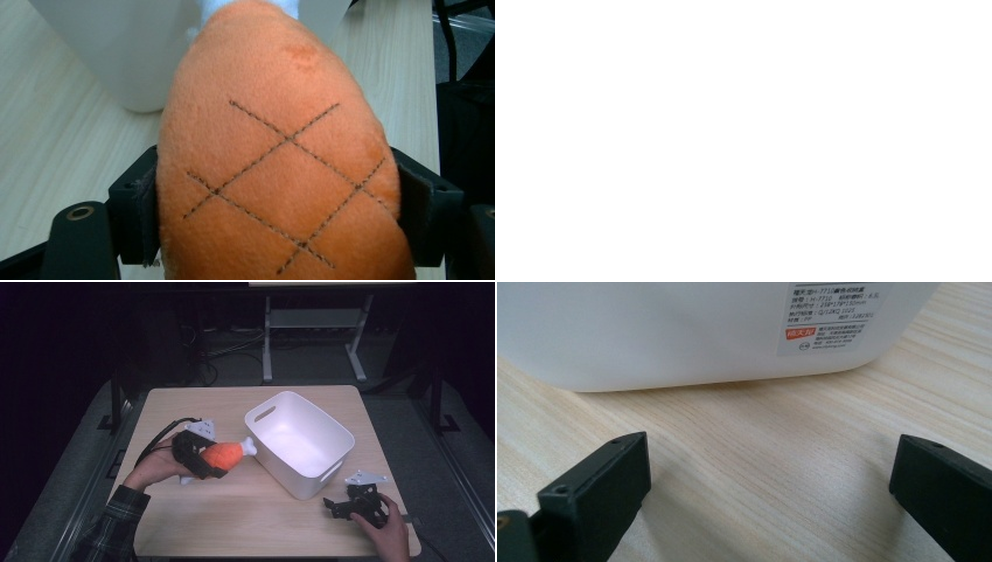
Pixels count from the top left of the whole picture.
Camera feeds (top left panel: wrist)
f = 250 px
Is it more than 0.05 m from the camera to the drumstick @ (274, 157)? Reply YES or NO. YES
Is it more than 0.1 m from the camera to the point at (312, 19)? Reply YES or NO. YES
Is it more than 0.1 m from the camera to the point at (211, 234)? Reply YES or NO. NO
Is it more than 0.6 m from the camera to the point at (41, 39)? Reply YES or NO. NO
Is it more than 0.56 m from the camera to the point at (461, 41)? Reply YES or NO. YES
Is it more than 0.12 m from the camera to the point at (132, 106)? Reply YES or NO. YES
